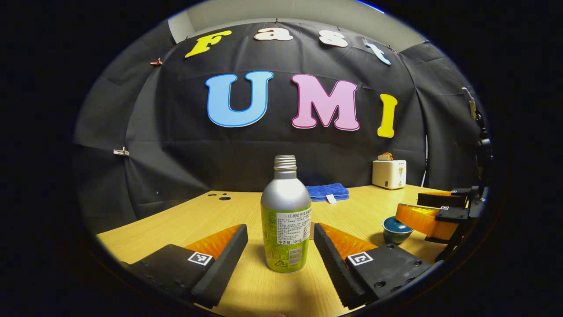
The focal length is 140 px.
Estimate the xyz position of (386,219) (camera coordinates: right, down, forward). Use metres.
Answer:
(0.228, 0.140, 0.213)

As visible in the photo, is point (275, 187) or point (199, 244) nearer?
point (199, 244)

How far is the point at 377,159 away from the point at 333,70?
0.64m

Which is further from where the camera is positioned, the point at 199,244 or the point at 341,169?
the point at 341,169

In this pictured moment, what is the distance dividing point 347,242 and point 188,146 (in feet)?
2.45

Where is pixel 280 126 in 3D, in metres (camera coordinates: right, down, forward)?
(-0.001, -0.182, 0.622)

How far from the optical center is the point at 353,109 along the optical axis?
0.62 meters

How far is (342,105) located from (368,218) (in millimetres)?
586

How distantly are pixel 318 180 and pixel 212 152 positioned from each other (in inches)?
21.91

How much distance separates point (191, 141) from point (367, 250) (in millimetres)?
759

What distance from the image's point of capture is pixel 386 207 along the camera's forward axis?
1.241 feet

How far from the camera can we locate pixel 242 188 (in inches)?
27.40

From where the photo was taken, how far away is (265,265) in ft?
0.58

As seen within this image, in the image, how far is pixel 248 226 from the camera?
34.1 centimetres

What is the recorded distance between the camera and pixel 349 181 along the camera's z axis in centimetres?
72.1

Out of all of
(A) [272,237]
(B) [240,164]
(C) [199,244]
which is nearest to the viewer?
(C) [199,244]

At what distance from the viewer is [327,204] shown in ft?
1.66

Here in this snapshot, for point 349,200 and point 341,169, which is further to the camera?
point 341,169

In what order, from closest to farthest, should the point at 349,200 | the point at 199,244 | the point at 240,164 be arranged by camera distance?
1. the point at 199,244
2. the point at 349,200
3. the point at 240,164

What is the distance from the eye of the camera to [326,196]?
22.38 inches

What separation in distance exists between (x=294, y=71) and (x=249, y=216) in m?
0.74

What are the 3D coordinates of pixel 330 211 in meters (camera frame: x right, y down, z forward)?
(0.172, 0.195, 0.432)

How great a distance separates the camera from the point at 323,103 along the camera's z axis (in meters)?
0.60
